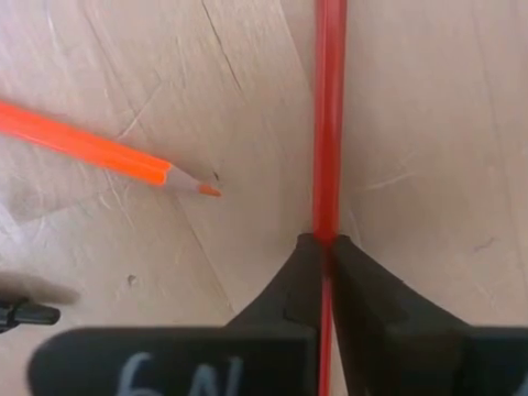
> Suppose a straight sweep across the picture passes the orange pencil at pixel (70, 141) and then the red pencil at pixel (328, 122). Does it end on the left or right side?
right
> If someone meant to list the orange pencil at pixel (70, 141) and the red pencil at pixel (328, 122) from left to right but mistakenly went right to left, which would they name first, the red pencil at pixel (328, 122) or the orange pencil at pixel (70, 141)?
the red pencil
